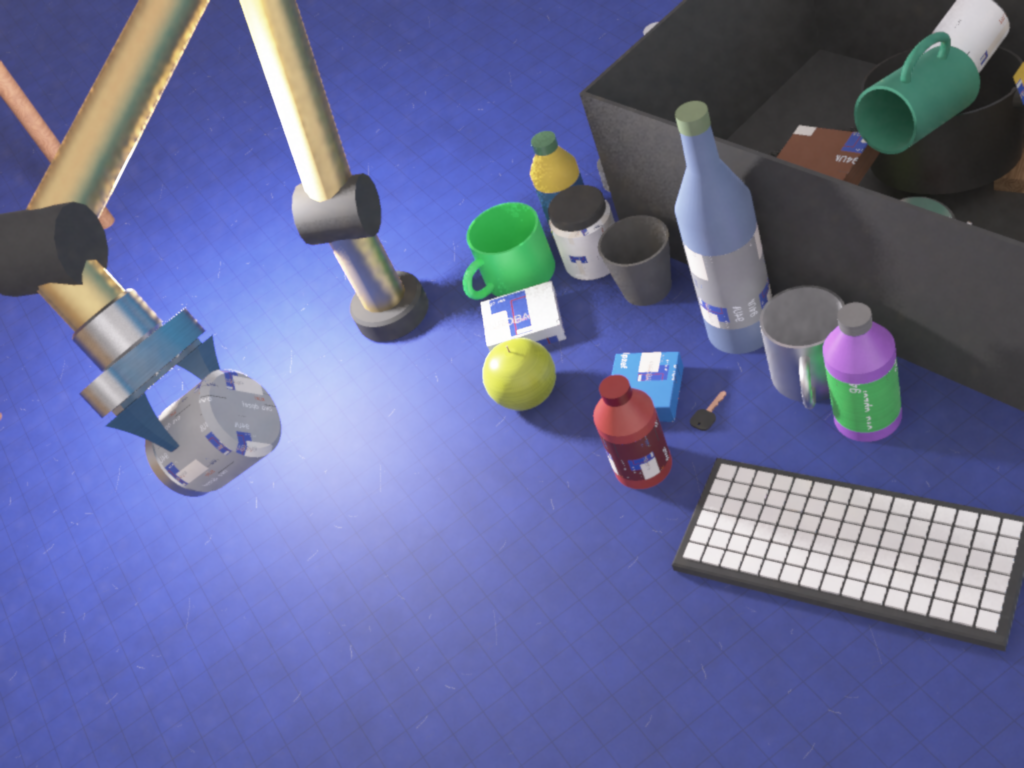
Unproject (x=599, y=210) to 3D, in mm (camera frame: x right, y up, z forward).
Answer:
(100, 199, 1396)

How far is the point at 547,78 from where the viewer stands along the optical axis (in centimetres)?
176.0

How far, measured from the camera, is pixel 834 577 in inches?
43.18

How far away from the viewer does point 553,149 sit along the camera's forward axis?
56.16 inches

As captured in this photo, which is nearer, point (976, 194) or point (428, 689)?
point (428, 689)

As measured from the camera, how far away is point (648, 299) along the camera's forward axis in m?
1.398

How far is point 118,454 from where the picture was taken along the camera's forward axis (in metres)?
1.514

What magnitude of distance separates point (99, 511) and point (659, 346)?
69.4cm

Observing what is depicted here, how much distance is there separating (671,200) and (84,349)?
651mm

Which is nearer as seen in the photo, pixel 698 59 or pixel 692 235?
pixel 692 235

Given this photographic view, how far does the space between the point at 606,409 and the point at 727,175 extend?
0.254m

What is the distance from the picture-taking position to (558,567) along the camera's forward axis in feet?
3.978

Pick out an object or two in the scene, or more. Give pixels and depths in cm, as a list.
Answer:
- mug (799, 326): 128.3 cm
- bottle (720, 239): 119.6 cm

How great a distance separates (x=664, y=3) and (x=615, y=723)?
1.124 m

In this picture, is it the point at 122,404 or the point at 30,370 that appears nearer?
the point at 122,404

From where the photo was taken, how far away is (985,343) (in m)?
1.137

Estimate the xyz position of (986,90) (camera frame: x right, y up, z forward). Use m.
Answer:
(0.542, 0.336, 1.392)

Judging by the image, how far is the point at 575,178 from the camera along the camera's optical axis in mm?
1453
